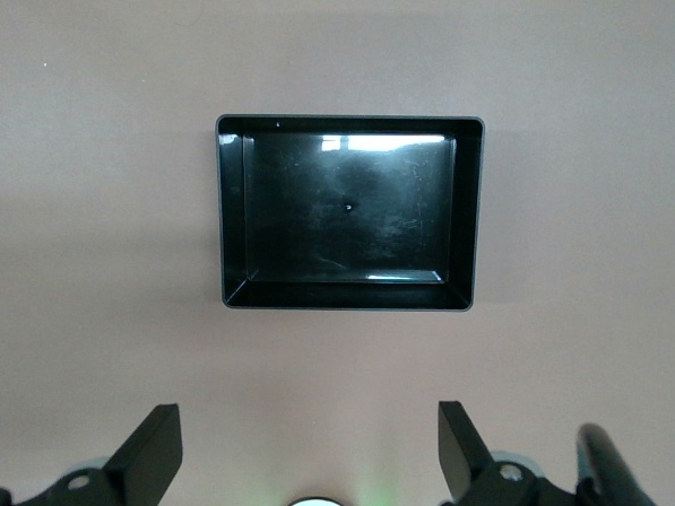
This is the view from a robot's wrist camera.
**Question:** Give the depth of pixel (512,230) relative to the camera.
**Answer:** Maybe 64.2 cm.

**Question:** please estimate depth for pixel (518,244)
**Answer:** It's roughly 64.5 cm from the lens.

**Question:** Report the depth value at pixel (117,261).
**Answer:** I'd estimate 66.3 cm.

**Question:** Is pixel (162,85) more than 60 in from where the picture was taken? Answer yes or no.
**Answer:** no

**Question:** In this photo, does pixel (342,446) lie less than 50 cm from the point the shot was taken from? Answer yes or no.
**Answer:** no

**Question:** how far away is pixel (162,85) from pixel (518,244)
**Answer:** That's roughly 56.2 cm.

